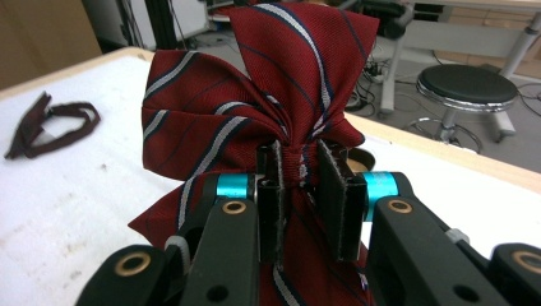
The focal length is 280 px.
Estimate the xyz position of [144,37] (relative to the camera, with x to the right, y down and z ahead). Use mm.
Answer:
(-664, -608, 1458)

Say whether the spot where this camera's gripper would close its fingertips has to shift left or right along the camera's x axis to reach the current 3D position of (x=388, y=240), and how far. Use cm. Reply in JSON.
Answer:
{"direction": "right", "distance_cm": 1.8}

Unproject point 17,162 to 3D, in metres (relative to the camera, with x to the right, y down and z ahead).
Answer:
(-0.329, 0.013, 0.358)

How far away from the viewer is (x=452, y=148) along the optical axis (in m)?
0.408

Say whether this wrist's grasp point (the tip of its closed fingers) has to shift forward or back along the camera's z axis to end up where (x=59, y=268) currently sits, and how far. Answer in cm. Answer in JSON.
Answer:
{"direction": "forward", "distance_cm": 13.7}

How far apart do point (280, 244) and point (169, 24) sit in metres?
1.462

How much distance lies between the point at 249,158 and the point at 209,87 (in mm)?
34

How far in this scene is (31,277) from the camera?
0.244 meters

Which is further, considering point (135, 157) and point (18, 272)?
point (135, 157)

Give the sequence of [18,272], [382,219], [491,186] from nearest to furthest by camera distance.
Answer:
[382,219] → [18,272] → [491,186]

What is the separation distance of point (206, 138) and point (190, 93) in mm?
21

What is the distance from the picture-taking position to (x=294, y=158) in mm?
98

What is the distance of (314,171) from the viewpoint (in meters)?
0.099

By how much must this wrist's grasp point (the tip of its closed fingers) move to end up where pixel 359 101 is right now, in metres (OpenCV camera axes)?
(0.531, -0.317, 1.573)

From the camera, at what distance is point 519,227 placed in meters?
0.279

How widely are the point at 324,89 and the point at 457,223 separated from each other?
26.9cm

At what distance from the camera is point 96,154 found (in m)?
0.368

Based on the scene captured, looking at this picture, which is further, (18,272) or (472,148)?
(472,148)

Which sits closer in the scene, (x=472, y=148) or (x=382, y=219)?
(x=382, y=219)

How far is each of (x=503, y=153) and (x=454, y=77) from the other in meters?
0.604

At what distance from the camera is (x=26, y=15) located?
1424mm

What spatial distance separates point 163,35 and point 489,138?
5.601 feet

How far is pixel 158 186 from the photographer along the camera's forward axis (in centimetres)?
32.4

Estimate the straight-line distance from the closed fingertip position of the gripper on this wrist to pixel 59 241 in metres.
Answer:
0.280

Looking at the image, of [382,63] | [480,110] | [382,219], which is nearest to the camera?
[382,219]

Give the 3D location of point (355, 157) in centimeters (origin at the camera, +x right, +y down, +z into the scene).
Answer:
(10.3, 0.6, 33.6)

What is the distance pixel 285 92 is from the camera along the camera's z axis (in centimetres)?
10.0
